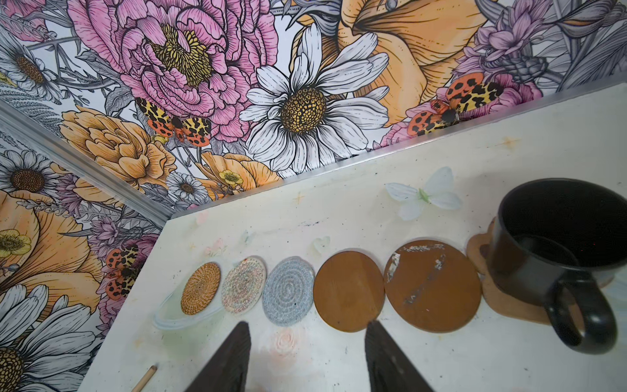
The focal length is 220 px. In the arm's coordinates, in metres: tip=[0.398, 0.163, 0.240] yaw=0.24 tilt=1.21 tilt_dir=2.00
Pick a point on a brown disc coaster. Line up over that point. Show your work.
Brown disc coaster: pixel (349, 294)
Spot straight below the gripper: (397, 376)
Offset right in the image ≈ -0.042 m
Offset up in the image ≈ 0.092 m
Image right, in the arm's axes = (cos(yaw), sin(yaw)) = (cos(0.24), sin(0.24)) = (0.971, 0.238)
Image up, in the arm's axes = (-sin(yaw), cos(yaw)) = (-0.238, 0.971)
Move = offset right × image right + offset up × image up = -0.042 × (0.971, 0.238) + 0.092 × (-0.238, 0.971) = (-0.063, 0.079) m
New position = tip + move = (0.398, 0.163) + (-0.063, 0.079) = (0.335, 0.242) m
Distance to move = √((-0.063)² + 0.079²) = 0.101 m
Lined up already (within 0.02 m)? 0.101 ≥ 0.02, so no
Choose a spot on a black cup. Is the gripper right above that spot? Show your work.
Black cup: pixel (558, 247)
Spot straight below the gripper: (397, 376)
Offset right in the image ≈ 0.197 m
Offset up in the image ≈ 0.097 m
Image right, in the arm's axes = (cos(yaw), sin(yaw)) = (cos(0.24), sin(0.24)) = (0.971, 0.238)
Image up, in the arm's axes = (-sin(yaw), cos(yaw)) = (-0.238, 0.971)
Move = offset right × image right + offset up × image up = 0.197 × (0.971, 0.238) + 0.097 × (-0.238, 0.971) = (0.168, 0.141) m
New position = tip + move = (0.398, 0.163) + (0.168, 0.141) = (0.566, 0.304) m
Distance to move = √(0.168² + 0.141²) = 0.219 m
Lined up (within 0.02 m)? 0.219 ≥ 0.02, so no
